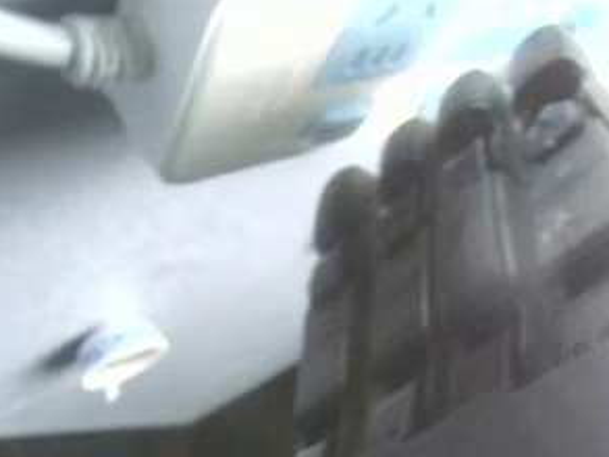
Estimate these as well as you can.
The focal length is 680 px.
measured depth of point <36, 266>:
9.8 inches
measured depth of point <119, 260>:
11.1 inches
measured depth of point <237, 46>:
5.4 inches
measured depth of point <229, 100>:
6.0 inches
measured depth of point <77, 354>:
14.1 inches
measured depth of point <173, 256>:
12.0 inches
